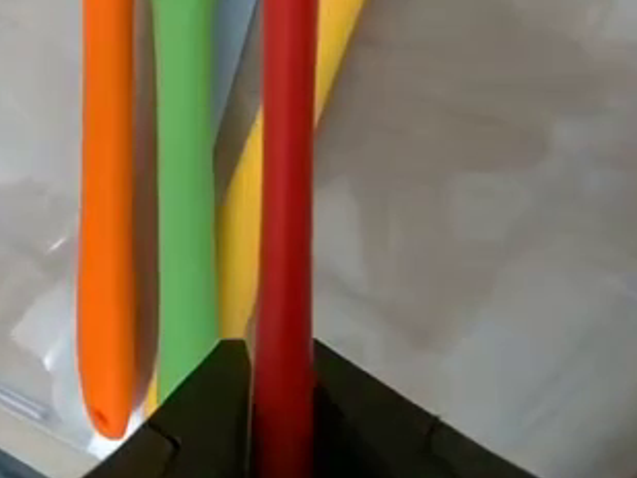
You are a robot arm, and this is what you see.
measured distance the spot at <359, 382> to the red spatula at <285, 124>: 4 cm
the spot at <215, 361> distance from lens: 9 cm
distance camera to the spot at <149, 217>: 13 cm
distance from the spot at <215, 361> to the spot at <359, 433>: 3 cm
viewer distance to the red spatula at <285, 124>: 7 cm
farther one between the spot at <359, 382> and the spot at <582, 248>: The spot at <582, 248>
